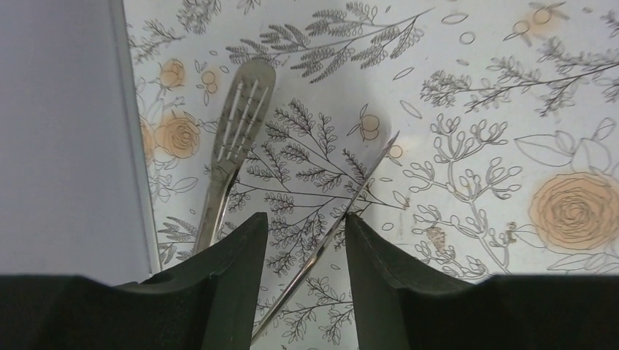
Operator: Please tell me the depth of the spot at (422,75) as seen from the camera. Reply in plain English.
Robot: About 0.157 m.
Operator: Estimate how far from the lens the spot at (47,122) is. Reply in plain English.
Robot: Depth: 0.180 m.
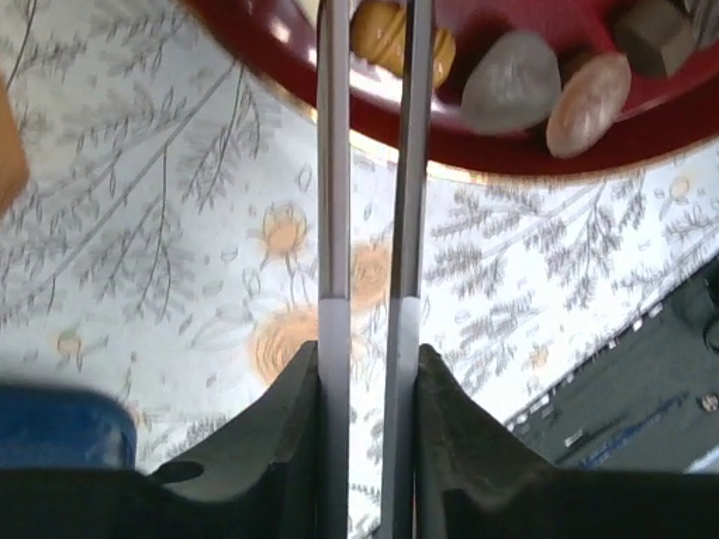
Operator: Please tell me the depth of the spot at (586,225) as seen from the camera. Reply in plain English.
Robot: About 0.250 m.
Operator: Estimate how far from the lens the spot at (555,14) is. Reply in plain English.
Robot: Depth: 0.201 m.
